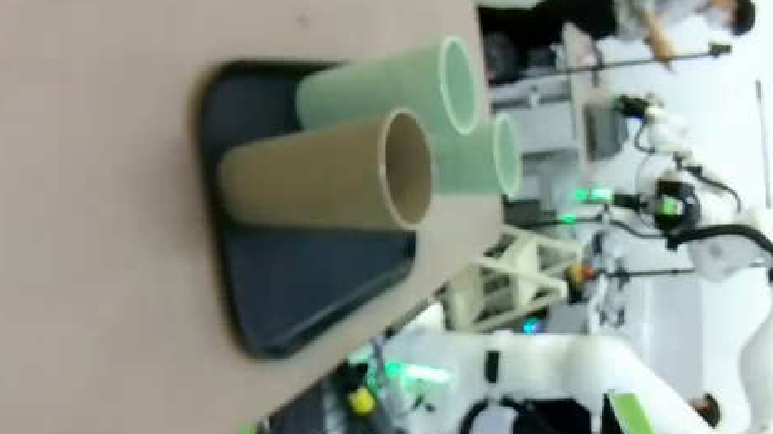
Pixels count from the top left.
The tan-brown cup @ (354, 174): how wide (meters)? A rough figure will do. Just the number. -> 0.07
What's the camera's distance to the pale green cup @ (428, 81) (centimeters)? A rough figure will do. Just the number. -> 49
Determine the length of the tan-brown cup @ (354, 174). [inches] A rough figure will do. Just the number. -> 7
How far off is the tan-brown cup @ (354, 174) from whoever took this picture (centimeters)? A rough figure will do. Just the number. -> 40
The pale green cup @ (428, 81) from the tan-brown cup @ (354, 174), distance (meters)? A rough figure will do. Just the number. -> 0.14
